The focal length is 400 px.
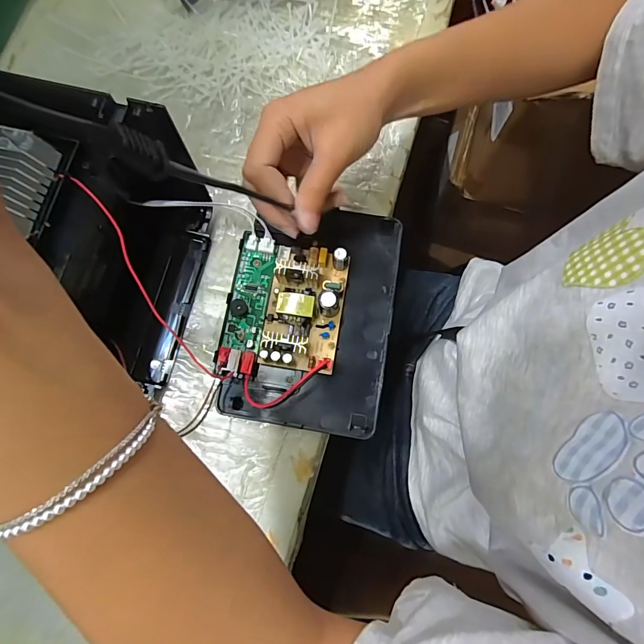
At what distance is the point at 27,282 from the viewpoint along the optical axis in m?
0.116

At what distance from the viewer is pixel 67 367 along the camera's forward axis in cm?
12.3

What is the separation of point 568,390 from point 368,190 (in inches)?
9.24

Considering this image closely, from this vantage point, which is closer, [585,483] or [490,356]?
[585,483]

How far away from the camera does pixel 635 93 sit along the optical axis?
290 mm

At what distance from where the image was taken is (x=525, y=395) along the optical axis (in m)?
0.271

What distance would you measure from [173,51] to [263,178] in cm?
24.9

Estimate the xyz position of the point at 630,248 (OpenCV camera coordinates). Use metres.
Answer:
(0.178, -0.043, 0.231)

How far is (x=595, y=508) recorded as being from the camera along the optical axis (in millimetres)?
184

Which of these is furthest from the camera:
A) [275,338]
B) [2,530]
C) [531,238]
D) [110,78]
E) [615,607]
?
[531,238]

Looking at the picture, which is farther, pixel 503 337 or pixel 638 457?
pixel 503 337

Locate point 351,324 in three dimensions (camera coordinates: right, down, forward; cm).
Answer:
(2.5, 0.2, 32.9)

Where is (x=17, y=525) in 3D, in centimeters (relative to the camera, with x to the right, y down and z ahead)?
(-8.8, 5.9, 11.5)

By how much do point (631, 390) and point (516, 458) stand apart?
7.4 cm

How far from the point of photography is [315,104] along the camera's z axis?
26.0 centimetres

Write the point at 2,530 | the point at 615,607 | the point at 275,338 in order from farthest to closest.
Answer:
1. the point at 275,338
2. the point at 615,607
3. the point at 2,530

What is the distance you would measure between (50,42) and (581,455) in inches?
22.12

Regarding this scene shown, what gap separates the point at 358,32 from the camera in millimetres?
409

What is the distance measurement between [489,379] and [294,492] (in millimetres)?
177

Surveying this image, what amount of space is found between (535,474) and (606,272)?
127 mm

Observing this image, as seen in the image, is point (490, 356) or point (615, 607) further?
point (490, 356)

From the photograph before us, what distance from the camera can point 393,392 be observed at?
49.0cm

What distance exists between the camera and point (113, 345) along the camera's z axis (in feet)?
1.003
